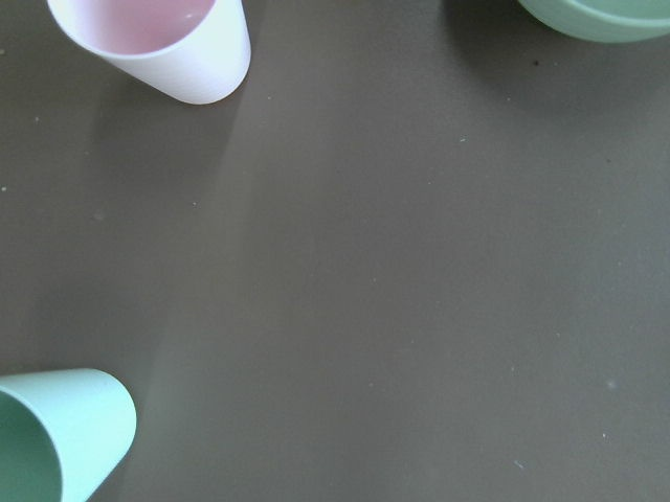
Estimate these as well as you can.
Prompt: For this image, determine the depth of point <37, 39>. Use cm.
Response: 28.1 cm

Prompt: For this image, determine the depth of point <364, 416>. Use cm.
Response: 26.0 cm

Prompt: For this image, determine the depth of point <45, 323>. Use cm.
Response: 27.3 cm

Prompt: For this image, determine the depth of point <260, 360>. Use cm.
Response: 26.5 cm

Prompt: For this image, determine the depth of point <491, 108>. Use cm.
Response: 26.4 cm

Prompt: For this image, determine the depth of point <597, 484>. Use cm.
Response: 25.2 cm

